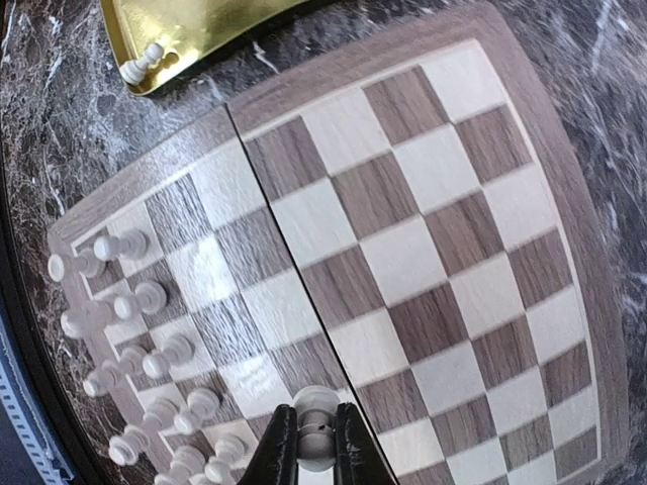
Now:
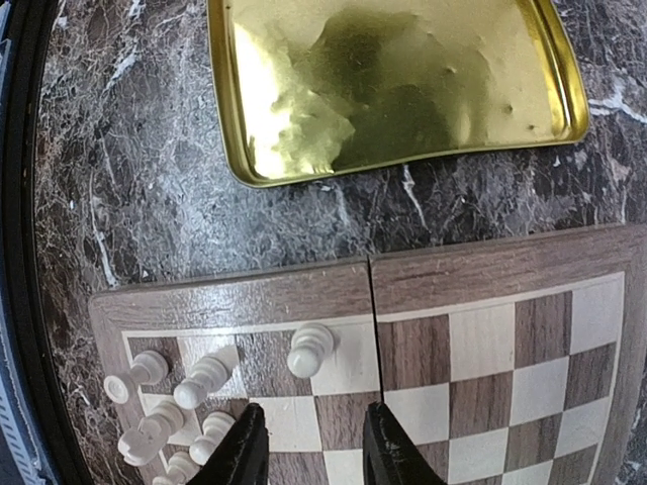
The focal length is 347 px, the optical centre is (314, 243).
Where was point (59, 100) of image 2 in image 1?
[14, 112]
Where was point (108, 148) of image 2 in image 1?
[53, 125]
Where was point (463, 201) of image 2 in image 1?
[308, 49]
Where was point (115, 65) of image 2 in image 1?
[49, 69]
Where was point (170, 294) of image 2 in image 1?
[97, 192]
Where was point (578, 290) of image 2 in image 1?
[428, 63]
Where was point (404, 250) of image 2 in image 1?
hidden
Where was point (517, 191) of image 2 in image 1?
[354, 26]
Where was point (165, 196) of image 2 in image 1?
[95, 138]
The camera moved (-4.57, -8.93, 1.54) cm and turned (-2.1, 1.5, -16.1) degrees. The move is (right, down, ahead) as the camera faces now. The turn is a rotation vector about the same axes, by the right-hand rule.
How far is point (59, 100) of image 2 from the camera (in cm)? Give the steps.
Same point in image 1: (14, 112)
Lens distortion: too large to triangulate
Depth ≈ 17.5 cm
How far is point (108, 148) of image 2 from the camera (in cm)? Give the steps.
Same point in image 1: (53, 125)
Lens distortion: too large to triangulate
Depth ≈ 17.1 cm
